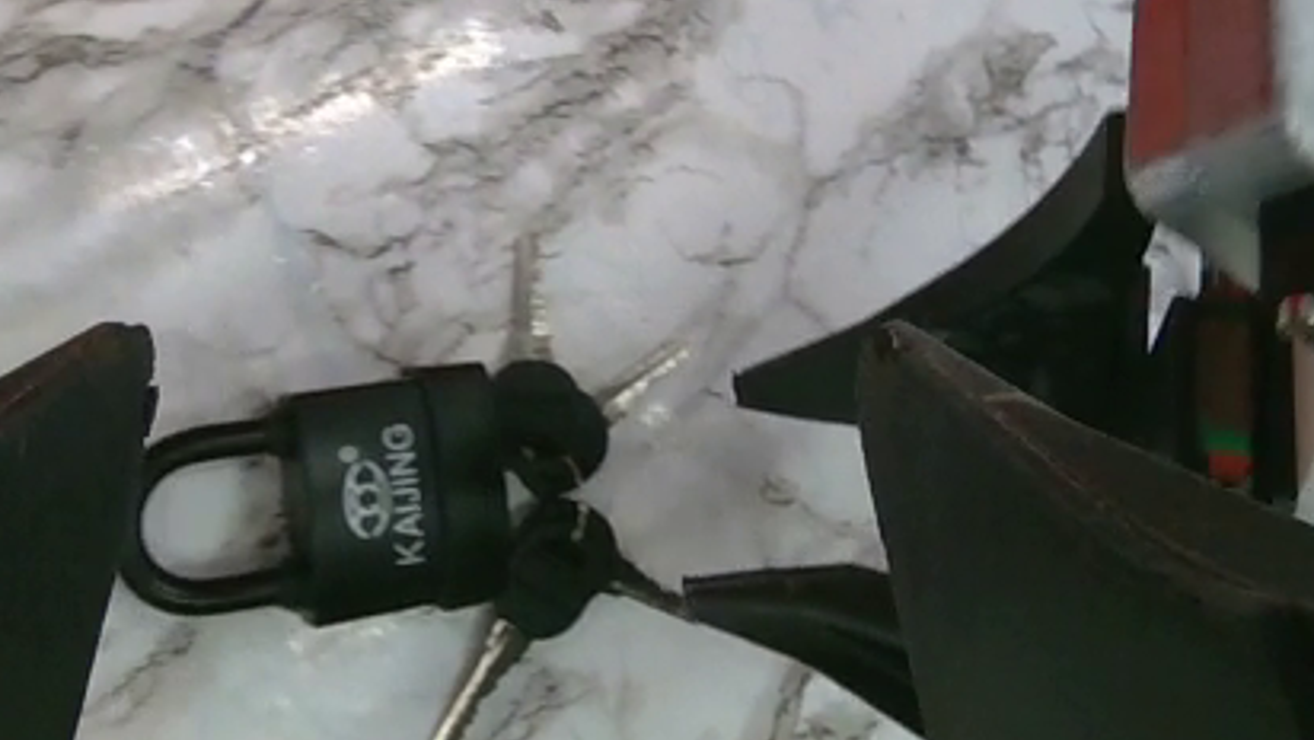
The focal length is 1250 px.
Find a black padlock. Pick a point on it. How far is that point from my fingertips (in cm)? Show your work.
Where the fingertips would meet: pixel (500, 355), depth ≈ 14.9 cm
Black padlock: pixel (393, 467), depth ≈ 28.3 cm
Ahead = object depth − fingertip depth = 28.3 − 14.9 = 13.4 cm
Right of the fingertips ≈ -3.0 cm
Down from the fingertips ≈ 4.2 cm
Distance = √(ahead² + right² + down²) = √(13.4² + (-3.0)² + 4.2²) = 14.4 cm
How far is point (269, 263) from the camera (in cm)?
30.3
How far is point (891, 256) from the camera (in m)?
0.398
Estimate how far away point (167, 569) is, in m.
0.282
